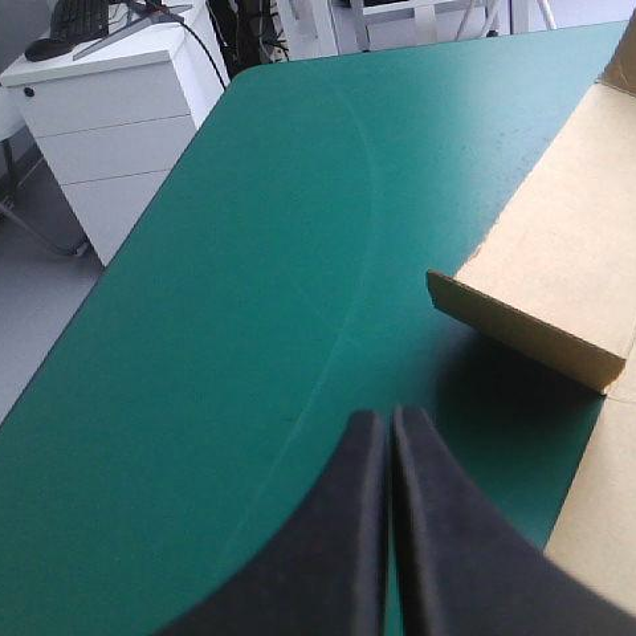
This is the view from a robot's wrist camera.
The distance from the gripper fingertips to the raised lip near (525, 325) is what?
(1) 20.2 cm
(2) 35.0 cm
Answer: (1)
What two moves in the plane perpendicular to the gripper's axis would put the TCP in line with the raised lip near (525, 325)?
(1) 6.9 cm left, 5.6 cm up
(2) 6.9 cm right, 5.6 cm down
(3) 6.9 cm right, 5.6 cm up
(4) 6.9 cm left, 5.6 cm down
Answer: (2)
